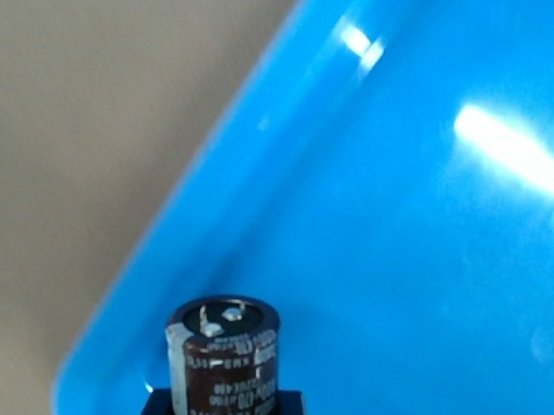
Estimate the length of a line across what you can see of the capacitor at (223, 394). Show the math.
Actual size ≈ 2.8 cm
Endpoints: (172, 394), (275, 394)
Size in pixels = 275 - 172 = 103 px
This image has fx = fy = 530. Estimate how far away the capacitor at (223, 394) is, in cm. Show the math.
Distance from the camera = focal length × actual size / size in pixels = 530 × 2.8 / 103 = 14.4 cm
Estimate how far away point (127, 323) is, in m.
0.160
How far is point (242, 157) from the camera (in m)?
0.141
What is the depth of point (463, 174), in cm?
16.6
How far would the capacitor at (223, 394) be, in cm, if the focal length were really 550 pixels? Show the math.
Distance from the camera = focal length × actual size / size in pixels = 550 × 2.8 / 103 = 15.0 cm
